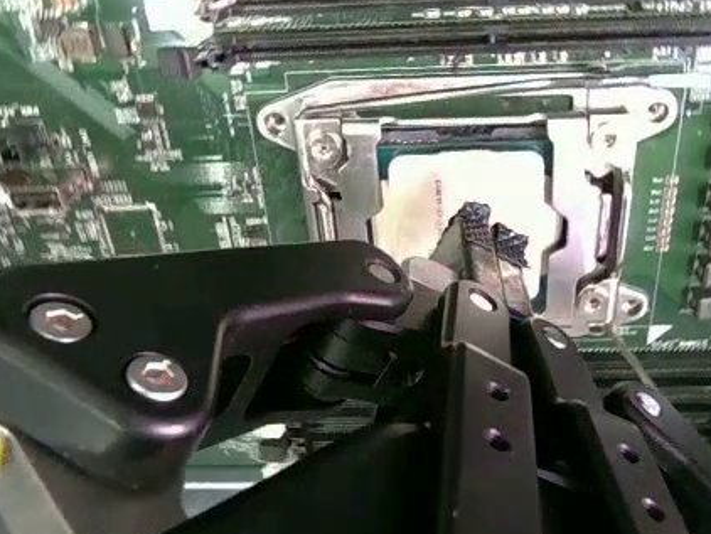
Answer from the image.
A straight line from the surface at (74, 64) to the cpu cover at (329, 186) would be 68 mm long.
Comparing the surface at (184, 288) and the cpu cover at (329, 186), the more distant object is the cpu cover at (329, 186).
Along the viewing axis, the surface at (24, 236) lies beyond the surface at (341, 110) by 34 mm.
